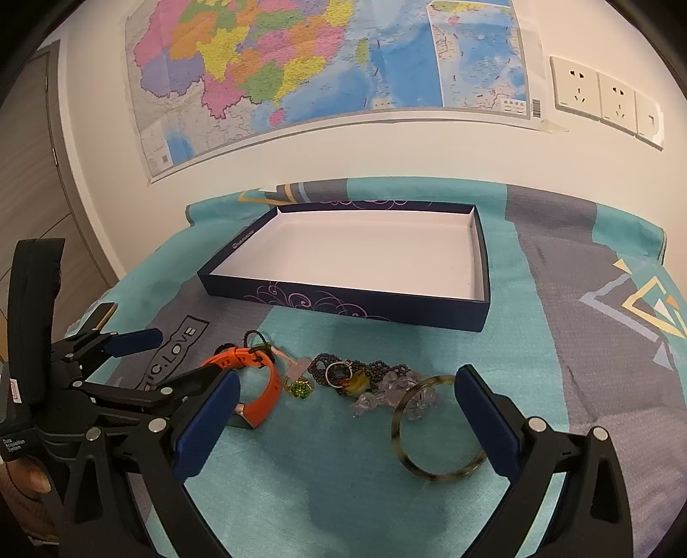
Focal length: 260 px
<question>Taking depth into account, what's the distance between the large colourful wall map near column 326, row 73 and the soft teal-and-grey blanket near column 558, row 378? Use a full sentence.</question>
<answer>distance from the large colourful wall map near column 326, row 73 to the soft teal-and-grey blanket near column 558, row 378 is roughly 0.477 m</answer>
<question>depth from camera for the soft teal-and-grey blanket near column 558, row 378
Use a full sentence.</question>
<answer>From where the picture was taken, the soft teal-and-grey blanket near column 558, row 378 is about 0.135 m away.</answer>
<question>What depth does the camera see the large colourful wall map near column 326, row 73 at? Use a full sentence.</question>
<answer>The camera is separated from the large colourful wall map near column 326, row 73 by 0.302 m.</answer>
<question>In three-dimensional space, how far apart are point column 229, row 360 and point column 293, row 90? Use a full sentence.</question>
<answer>Measured in 3D, the distance from point column 229, row 360 to point column 293, row 90 is 0.421 m.</answer>
<question>Is it the case that point column 200, row 183 lies farther from the camera than point column 211, row 288? Write 1 for yes and 0 for no.</question>
<answer>1</answer>
